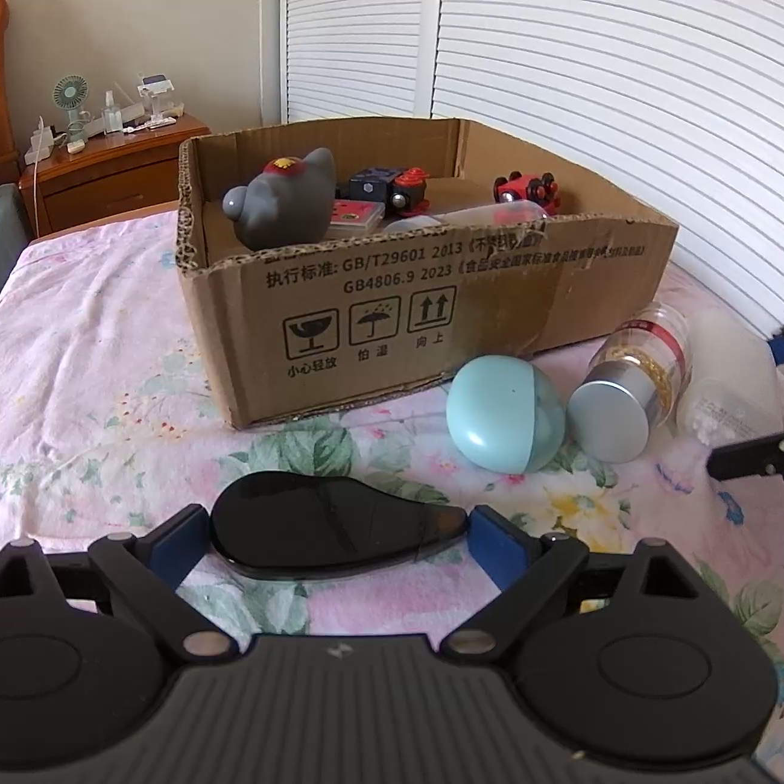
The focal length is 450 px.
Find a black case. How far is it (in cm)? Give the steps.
Pixel: (327, 531)
Opposite edges: (210, 525), (467, 525)
Size in pixels = 467 - 210 = 257 px
True size: about 8.5 cm
Distance from the camera = focal length * true size / size in pixels = 450 * 8.5 / 257 = 14.9 cm
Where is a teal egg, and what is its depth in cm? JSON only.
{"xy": [505, 417], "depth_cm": 16.8}
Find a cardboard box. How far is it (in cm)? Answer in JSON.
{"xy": [405, 314], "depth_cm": 16.9}
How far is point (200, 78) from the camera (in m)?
1.101
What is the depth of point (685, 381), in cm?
17.0
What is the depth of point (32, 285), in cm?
27.6
